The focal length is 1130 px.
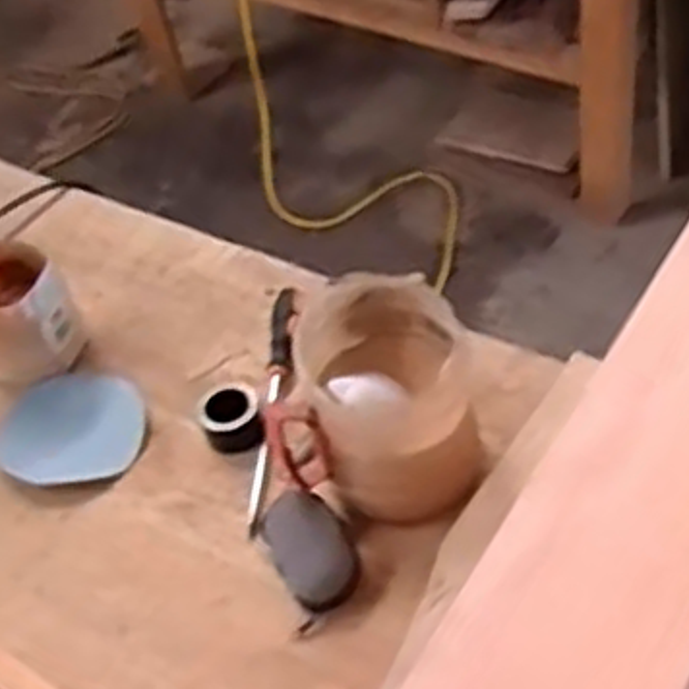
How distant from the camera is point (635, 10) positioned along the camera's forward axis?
178.9 centimetres

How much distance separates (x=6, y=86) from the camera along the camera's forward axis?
2.422 metres

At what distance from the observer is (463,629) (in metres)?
0.539

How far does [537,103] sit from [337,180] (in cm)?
40.9

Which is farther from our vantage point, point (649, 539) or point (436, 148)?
point (436, 148)

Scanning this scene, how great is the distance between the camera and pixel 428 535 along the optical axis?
80.9 centimetres

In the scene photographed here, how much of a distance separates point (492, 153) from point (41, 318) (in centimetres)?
136.3

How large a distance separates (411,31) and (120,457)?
1299mm

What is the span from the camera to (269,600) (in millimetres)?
785

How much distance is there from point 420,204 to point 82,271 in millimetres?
1133

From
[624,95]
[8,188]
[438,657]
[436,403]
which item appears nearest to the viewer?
[438,657]

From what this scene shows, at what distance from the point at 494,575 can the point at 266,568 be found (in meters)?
0.280

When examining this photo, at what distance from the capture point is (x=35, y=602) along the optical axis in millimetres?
812

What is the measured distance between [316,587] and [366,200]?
1437 mm

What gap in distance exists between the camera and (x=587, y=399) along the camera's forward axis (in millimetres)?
617

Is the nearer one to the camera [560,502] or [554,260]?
[560,502]

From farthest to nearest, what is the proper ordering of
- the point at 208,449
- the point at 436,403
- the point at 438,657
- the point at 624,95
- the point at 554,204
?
the point at 554,204 → the point at 624,95 → the point at 208,449 → the point at 436,403 → the point at 438,657

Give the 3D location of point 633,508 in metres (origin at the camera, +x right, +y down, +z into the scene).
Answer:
(0.150, 0.085, 0.576)

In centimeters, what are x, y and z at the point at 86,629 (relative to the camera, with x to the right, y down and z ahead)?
(-16.8, 18.9, 79.1)

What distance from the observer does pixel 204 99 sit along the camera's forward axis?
227.8 cm

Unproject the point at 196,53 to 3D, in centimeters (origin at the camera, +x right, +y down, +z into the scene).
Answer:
(-30.6, -62.0, 247.0)

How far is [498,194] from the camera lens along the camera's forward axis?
2076 millimetres

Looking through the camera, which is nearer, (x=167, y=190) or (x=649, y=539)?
(x=649, y=539)
